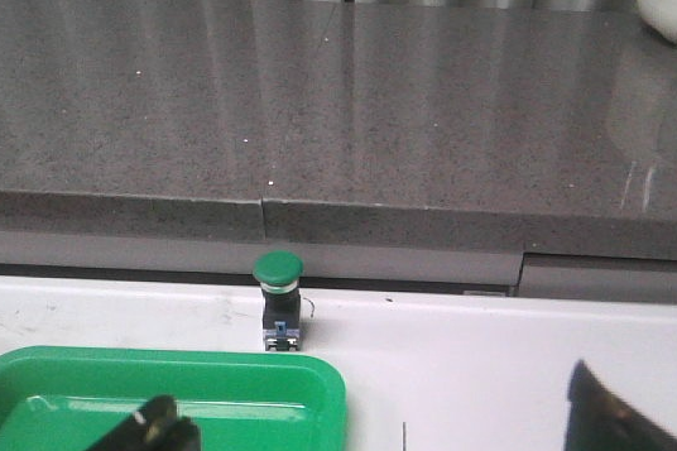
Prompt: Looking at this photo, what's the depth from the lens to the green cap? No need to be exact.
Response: approx. 48 centimeters

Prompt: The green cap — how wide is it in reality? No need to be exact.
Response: approx. 4 centimeters

